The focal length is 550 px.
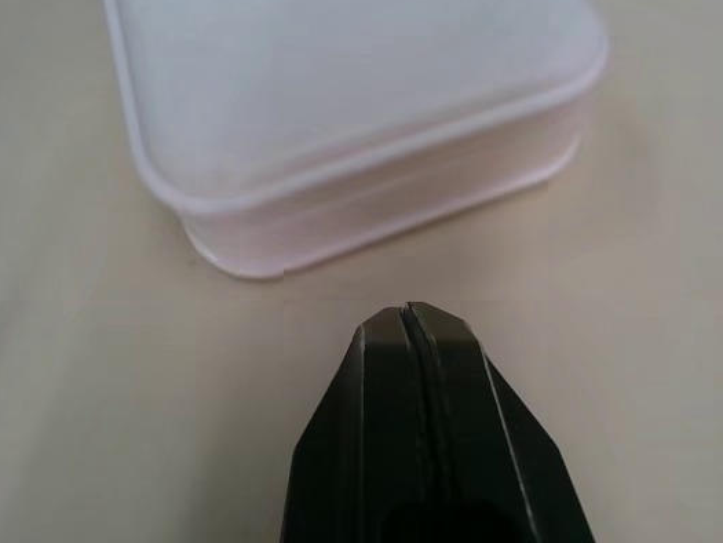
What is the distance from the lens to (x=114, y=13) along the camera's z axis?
0.127m

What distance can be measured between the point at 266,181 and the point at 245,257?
0.076 ft

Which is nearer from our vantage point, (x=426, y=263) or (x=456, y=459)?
(x=456, y=459)

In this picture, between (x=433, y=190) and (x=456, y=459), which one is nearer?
(x=456, y=459)

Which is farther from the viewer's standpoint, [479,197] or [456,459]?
[479,197]

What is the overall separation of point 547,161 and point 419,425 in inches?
3.14

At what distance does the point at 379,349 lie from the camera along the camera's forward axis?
0.236 ft

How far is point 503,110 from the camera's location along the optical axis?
10.0cm

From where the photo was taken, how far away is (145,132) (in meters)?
0.107

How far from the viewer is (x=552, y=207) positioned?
12.0 centimetres

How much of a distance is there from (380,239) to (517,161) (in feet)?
0.110

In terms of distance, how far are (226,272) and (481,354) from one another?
68 millimetres

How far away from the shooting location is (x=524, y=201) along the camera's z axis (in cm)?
12.2

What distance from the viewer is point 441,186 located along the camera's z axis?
113 millimetres

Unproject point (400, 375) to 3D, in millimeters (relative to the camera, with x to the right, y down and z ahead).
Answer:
(5, 13, 67)

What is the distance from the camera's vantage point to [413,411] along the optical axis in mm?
63

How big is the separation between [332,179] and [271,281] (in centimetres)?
3.2

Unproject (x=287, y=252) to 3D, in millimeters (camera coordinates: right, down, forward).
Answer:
(-16, -4, 115)

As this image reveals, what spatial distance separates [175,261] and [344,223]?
42 millimetres

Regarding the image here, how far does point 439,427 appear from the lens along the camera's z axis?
0.061 metres

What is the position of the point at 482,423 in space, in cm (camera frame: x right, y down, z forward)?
(1.4, 1.7, 6.1)
